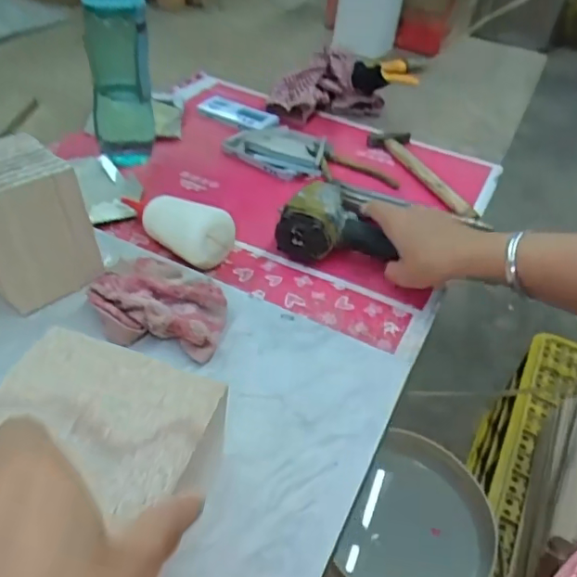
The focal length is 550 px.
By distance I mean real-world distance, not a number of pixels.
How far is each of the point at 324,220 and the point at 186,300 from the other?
0.178 meters

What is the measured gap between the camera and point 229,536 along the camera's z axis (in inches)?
14.23

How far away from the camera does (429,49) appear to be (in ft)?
4.307

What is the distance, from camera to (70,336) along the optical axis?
365 millimetres

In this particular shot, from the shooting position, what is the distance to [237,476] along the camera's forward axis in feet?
1.307

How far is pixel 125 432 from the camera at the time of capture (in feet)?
1.022

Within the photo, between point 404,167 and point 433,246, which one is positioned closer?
point 433,246

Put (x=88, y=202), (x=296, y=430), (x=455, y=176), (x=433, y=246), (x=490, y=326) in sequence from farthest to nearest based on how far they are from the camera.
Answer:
(x=490, y=326), (x=455, y=176), (x=88, y=202), (x=433, y=246), (x=296, y=430)

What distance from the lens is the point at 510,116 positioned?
1103 mm

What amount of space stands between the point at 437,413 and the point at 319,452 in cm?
95.6

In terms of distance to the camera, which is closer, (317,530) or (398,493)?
(317,530)

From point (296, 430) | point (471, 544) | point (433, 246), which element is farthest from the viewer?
point (471, 544)

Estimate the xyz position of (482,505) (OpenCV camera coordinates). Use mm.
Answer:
(279, 310, 790)

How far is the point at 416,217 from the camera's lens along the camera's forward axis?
56.7 cm

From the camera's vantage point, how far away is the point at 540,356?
1094 mm

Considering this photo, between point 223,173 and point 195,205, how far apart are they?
19.3 cm

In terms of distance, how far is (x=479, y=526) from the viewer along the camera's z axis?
778 millimetres

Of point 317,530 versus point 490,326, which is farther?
point 490,326

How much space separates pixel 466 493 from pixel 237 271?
1.599 feet

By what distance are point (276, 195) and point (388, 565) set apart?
0.518 m

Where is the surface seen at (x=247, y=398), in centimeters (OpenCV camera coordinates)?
(-3.4, 9.0, 45.2)

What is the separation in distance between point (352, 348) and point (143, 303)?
193 millimetres

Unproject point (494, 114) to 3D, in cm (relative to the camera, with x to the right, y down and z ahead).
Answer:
(40.5, -34.2, 108.2)
